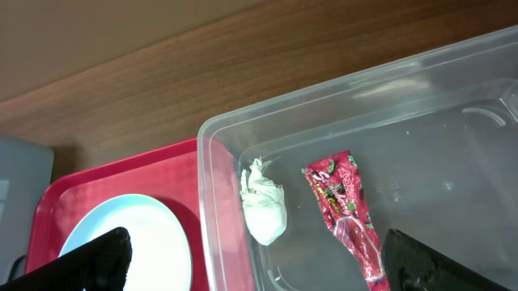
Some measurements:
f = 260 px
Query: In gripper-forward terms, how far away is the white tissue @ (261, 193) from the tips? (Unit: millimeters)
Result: about 157 millimeters
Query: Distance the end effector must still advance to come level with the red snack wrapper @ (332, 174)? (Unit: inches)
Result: about 6.8 inches
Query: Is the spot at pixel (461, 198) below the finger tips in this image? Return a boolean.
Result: false
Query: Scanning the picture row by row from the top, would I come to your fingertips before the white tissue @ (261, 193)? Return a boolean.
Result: false
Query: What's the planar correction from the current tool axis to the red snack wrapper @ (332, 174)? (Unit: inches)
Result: right: 3.1 inches, down: 2.9 inches
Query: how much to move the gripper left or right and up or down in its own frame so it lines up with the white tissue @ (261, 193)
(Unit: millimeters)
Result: right: 4 millimeters, down: 89 millimeters
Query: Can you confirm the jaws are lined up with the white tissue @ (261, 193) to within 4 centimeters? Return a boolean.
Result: false
